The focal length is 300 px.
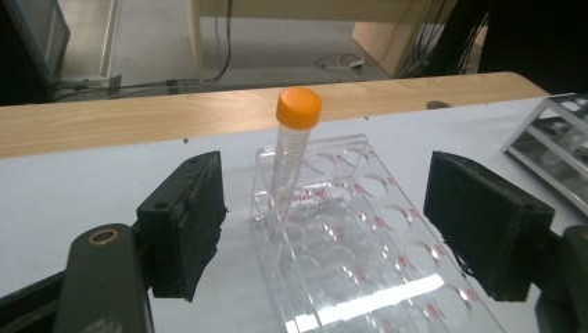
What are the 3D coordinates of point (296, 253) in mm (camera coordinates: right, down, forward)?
(2, 42, 144)

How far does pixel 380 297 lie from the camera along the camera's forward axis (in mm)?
135

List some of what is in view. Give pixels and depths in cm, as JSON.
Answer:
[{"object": "tube", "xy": [294, 157], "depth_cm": 16.0}]

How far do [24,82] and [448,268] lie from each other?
4.818 feet

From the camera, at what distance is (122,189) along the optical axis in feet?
0.768

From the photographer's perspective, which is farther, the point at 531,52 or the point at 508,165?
the point at 531,52

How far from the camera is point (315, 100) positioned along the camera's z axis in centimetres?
14.3

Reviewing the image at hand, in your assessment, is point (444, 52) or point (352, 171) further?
point (444, 52)

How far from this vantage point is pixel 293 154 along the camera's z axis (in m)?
0.157

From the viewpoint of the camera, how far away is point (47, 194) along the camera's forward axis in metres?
0.220

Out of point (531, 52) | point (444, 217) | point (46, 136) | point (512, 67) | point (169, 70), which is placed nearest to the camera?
point (444, 217)

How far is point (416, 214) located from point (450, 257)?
28mm

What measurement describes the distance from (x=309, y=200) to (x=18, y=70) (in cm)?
137.1

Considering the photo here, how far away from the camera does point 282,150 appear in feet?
0.516

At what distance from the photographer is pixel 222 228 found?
0.224 metres

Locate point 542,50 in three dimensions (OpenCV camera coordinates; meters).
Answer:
(0.902, -0.413, 1.072)

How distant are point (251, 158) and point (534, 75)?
4.280 feet

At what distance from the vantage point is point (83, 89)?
1.388m
